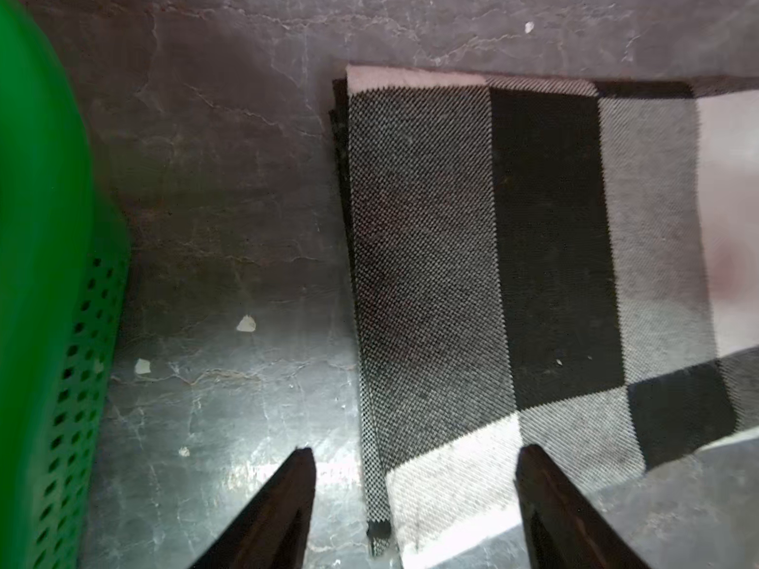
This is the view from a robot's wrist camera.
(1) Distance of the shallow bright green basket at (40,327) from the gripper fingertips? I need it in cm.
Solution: around 9.4 cm
